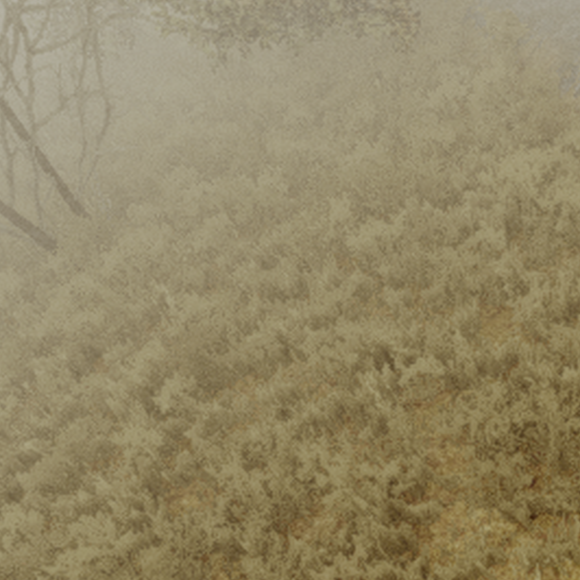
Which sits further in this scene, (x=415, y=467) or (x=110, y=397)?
(x=110, y=397)

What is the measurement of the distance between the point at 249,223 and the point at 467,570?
18.4 feet

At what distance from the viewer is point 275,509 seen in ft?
15.6

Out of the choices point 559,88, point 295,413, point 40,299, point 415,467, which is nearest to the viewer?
point 415,467

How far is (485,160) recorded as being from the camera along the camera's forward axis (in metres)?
7.26

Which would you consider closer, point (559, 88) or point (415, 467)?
point (415, 467)

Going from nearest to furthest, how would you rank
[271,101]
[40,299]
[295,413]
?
[295,413], [40,299], [271,101]

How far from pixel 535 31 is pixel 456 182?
3.34 m

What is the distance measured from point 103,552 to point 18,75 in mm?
16395

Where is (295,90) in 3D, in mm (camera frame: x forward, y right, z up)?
(10879, 193, 2912)

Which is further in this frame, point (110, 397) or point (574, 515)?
point (110, 397)

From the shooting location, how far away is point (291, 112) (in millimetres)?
10150

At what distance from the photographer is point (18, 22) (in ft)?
26.0

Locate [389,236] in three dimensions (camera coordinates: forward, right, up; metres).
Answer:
(6.56, 0.96, 0.49)

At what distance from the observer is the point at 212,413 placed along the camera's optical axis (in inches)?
237

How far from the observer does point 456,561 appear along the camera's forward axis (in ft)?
12.8

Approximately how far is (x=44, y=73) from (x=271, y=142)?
1055cm

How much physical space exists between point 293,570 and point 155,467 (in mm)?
2016

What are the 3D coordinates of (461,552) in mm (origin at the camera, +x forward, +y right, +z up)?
(4135, 1071, -1653)

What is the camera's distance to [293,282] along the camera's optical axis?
23.2 feet

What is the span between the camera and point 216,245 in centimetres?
817

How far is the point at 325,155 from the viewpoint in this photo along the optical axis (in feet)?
29.5

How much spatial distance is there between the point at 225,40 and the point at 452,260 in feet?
20.0
